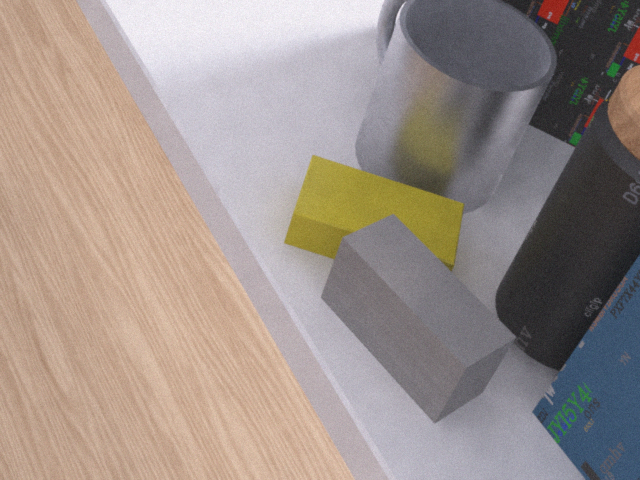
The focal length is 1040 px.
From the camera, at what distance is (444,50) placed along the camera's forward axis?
0.568 meters

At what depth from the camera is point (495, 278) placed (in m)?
0.528

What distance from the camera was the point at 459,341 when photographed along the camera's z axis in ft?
1.433

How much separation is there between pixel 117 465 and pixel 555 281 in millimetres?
976

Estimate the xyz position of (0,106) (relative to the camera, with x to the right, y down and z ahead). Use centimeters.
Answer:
(-52.4, -21.9, 171.1)

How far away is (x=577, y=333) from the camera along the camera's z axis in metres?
0.468

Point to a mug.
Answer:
(447, 111)

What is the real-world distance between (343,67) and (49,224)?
1.041 meters

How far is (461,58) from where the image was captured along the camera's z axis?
0.571m

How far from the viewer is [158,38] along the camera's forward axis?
59.5 cm

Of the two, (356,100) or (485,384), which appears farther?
(356,100)

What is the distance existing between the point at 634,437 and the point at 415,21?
0.240 metres

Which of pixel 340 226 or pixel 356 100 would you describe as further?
pixel 356 100

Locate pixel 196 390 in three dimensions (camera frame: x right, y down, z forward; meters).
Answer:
(-0.169, 0.206, 1.429)

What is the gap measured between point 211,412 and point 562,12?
956 mm

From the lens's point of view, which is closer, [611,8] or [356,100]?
[611,8]

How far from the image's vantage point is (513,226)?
557 millimetres

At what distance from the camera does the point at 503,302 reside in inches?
19.57
